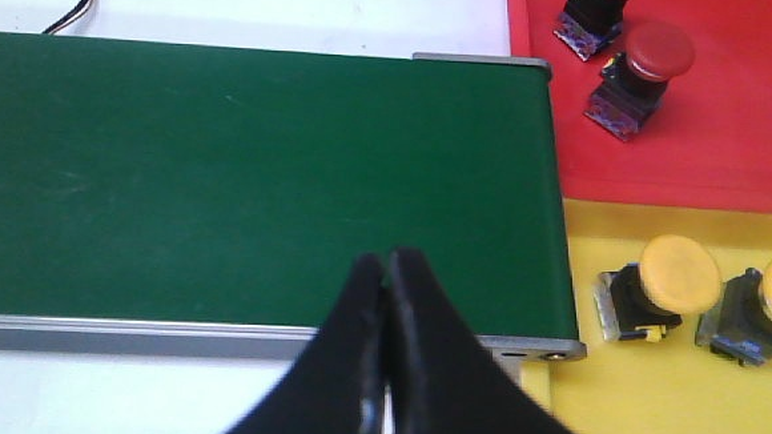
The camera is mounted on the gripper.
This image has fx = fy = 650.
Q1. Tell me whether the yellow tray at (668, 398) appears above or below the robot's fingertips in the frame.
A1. below

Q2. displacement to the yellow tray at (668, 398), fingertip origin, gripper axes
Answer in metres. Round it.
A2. 0.14 m right, then 0.18 m down, then 0.17 m forward

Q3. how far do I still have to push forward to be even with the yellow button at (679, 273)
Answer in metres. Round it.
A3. 0.16 m

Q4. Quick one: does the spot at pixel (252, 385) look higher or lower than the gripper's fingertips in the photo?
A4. lower

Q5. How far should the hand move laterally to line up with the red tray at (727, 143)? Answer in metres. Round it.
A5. 0.21 m right

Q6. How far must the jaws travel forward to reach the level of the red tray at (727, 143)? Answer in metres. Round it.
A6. 0.30 m

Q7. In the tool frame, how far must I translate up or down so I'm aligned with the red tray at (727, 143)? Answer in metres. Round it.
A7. 0.09 m down

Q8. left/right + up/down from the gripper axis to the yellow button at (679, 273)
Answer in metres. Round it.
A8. 0.13 m right, then 0.10 m down

